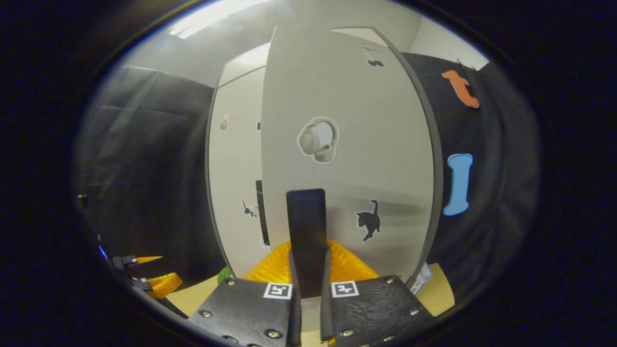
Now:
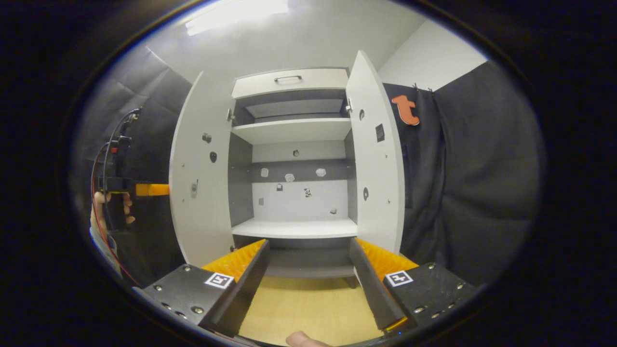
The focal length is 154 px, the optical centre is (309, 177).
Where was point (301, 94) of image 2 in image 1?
hidden
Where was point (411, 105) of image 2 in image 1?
[465, 82]
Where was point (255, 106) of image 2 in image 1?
hidden
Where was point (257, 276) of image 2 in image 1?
on the gripper
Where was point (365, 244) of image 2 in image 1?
moved
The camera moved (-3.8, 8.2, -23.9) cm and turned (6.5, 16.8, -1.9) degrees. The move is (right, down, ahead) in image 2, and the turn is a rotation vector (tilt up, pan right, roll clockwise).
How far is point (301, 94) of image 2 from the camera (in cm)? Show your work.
Match in image 1: hidden, so can't triangulate
Depth by eye: about 56.8 cm
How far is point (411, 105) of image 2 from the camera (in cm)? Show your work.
Match in image 1: (465, 82)
Lens distortion: too large to triangulate
Depth by eye: about 78.2 cm
